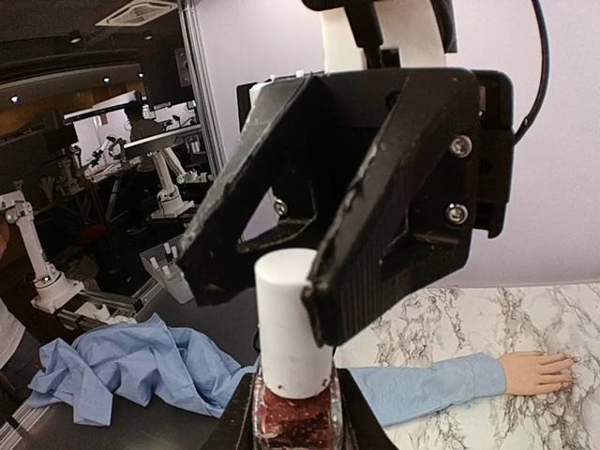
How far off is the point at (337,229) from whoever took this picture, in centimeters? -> 6.0 centimeters
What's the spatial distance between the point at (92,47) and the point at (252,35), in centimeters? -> 445.7 centimeters
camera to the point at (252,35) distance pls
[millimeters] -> 614 millimeters
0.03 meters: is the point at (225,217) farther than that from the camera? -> yes
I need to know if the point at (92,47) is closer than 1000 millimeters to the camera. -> no
